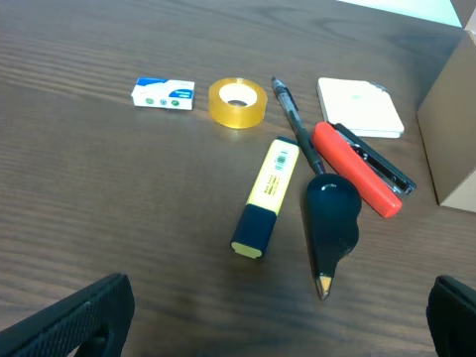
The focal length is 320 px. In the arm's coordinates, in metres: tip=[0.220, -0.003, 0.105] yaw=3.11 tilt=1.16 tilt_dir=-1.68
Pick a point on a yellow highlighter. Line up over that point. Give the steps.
Yellow highlighter: at (250, 239)
Where the gripper would land: below the image
Error right in the image ≈ 0.000 m
Error up in the image ≈ 0.073 m
Image right, in the arm's axes = (cos(yaw), sin(yaw)) = (cos(3.11), sin(3.11)) = (-1.000, 0.032)
Image up, in the arm's axes = (-sin(yaw), cos(yaw)) = (-0.032, -1.000)
Move = error right * image right + error up * image up = 0.000 * (-1.000, 0.032) + 0.073 * (-0.032, -1.000) = (-0.002, -0.073) m
Goal = tip + move = (0.220, -0.003) + (-0.002, -0.073) = (0.218, -0.076) m
Distance to move = sqrt((-0.002)^2 + (-0.073)^2) = 0.073 m
Lined up before moving (within 0.02 m)? 0.073 >= 0.02, so no
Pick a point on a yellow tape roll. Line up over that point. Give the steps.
Yellow tape roll: at (237, 95)
Where the gripper would land: below the image
Error right in the image ≈ -0.023 m
Error up in the image ≈ 0.226 m
Image right, in the arm's axes = (cos(yaw), sin(yaw)) = (cos(3.11), sin(3.11)) = (-1.000, 0.032)
Image up, in the arm's axes = (-sin(yaw), cos(yaw)) = (-0.032, -1.000)
Move = error right * image right + error up * image up = -0.023 * (-1.000, 0.032) + 0.226 * (-0.032, -1.000) = (0.016, -0.227) m
Goal = tip + move = (0.220, -0.003) + (0.016, -0.227) = (0.236, -0.230) m
Distance to move = sqrt(0.016^2 + (-0.227)^2) = 0.228 m
Lined up before moving (within 0.02 m)? 0.228 >= 0.02, so no
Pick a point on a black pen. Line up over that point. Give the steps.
Black pen: at (286, 98)
Where the gripper would land: below the image
Error right in the image ≈ 0.025 m
Error up in the image ≈ 0.239 m
Image right, in the arm's axes = (cos(yaw), sin(yaw)) = (cos(3.11), sin(3.11)) = (-1.000, 0.032)
Image up, in the arm's axes = (-sin(yaw), cos(yaw)) = (-0.032, -1.000)
Move = error right * image right + error up * image up = 0.025 * (-1.000, 0.032) + 0.239 * (-0.032, -1.000) = (-0.033, -0.238) m
Goal = tip + move = (0.220, -0.003) + (-0.033, -0.238) = (0.187, -0.241) m
Distance to move = sqrt((-0.033)^2 + (-0.238)^2) = 0.240 m
Lined up before moving (within 0.02 m)? 0.240 >= 0.02, so no
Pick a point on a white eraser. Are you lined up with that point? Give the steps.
White eraser: at (158, 92)
Where the gripper would land: below the image
Error right in the image ≈ -0.095 m
Error up in the image ≈ 0.212 m
Image right, in the arm's axes = (cos(yaw), sin(yaw)) = (cos(3.11), sin(3.11)) = (-1.000, 0.032)
Image up, in the arm's axes = (-sin(yaw), cos(yaw)) = (-0.032, -1.000)
Move = error right * image right + error up * image up = -0.095 * (-1.000, 0.032) + 0.212 * (-0.032, -1.000) = (0.088, -0.215) m
Goal = tip + move = (0.220, -0.003) + (0.088, -0.215) = (0.308, -0.218) m
Distance to move = sqrt(0.088^2 + (-0.215)^2) = 0.232 m
Lined up (within 0.02 m)? 0.232 >= 0.02, so no
